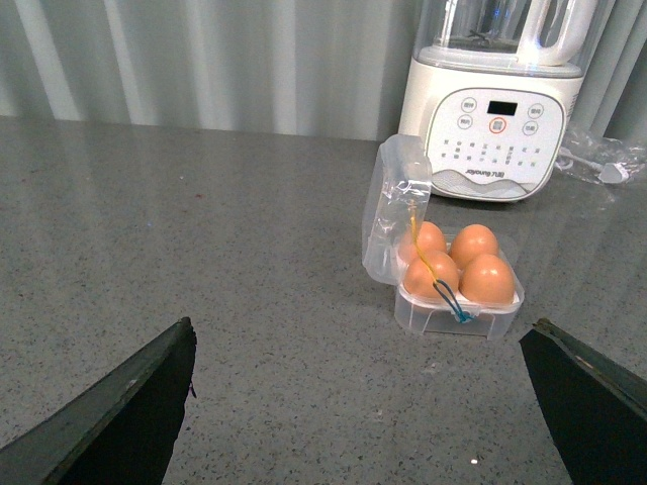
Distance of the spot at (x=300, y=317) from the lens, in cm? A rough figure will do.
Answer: Approximately 34 cm.
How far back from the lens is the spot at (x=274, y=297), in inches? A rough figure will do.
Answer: Somewhere near 14 in.
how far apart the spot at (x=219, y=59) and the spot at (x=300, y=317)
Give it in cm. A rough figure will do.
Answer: Roughly 57 cm in a straight line.
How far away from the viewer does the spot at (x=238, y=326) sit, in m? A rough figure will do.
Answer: Somewhere near 0.32 m.
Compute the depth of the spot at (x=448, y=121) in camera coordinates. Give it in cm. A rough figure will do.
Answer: Approximately 47 cm.
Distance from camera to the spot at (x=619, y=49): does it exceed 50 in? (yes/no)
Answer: no
